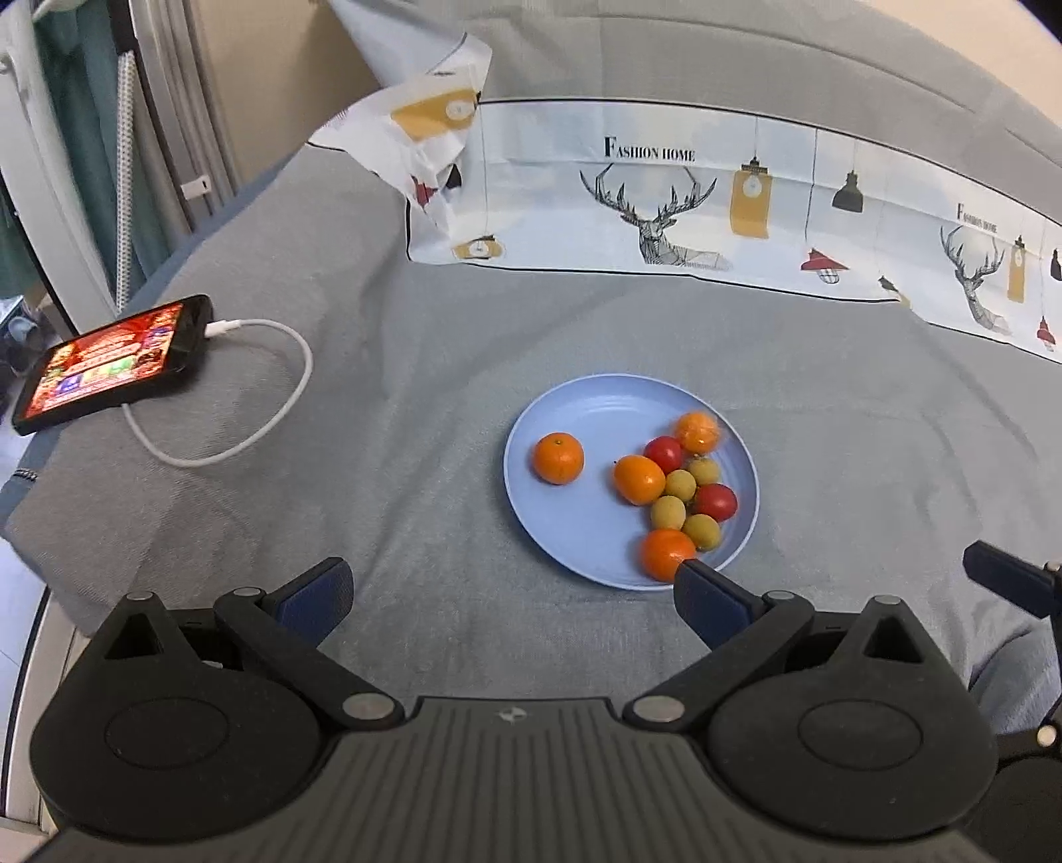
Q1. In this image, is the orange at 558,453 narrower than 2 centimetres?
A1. no

